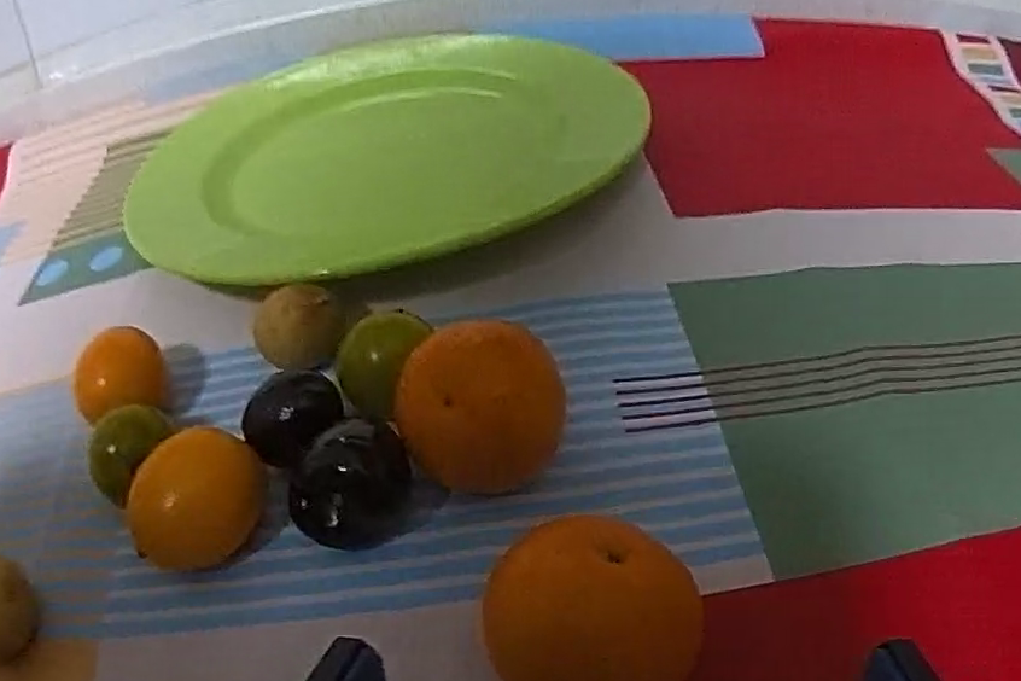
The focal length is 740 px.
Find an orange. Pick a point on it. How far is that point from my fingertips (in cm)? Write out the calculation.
Where the fingertips would meet: pixel (628, 645), depth ≈ 12.9 cm
Orange: pixel (595, 616), depth ≈ 12.7 cm
Ahead = object depth − fingertip depth = 12.7 − 12.9 = -0.2 cm
Right of the fingertips ≈ -0.6 cm
Down from the fingertips ≈ -0.6 cm
Straight-line distance = √(ahead² + right² + down²) = √((-0.2)² + (-0.6)² + (-0.6)²) = 0.9 cm
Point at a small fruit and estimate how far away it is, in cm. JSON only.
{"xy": [199, 485], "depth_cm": 14.8}
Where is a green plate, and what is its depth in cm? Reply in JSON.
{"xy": [386, 153], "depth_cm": 28.1}
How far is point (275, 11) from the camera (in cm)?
32.4
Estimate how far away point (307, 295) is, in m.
0.196
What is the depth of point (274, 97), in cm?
30.4
